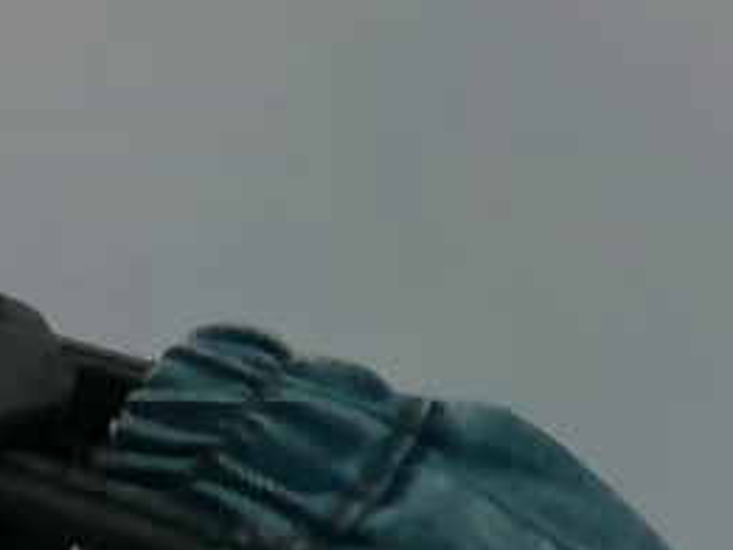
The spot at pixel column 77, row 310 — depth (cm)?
Approx. 53.1 centimeters

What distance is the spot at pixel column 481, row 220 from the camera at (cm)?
Approx. 46.0 centimeters

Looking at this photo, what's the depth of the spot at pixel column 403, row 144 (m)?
Approx. 0.464 meters

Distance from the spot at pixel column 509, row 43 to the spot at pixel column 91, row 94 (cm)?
Approx. 13.3 centimeters

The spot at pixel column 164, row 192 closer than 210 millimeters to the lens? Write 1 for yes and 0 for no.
0

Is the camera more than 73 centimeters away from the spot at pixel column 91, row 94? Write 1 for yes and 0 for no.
0

